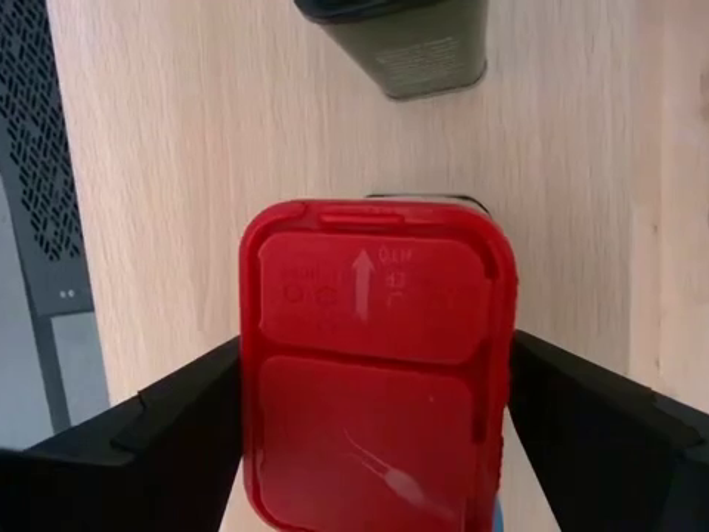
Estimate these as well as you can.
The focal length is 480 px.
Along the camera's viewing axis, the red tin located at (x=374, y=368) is 8.1 cm out.
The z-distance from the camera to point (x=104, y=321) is 19.2 cm.
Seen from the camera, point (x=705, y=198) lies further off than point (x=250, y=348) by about 17.7 cm.
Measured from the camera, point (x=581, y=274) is 14.7 cm away.
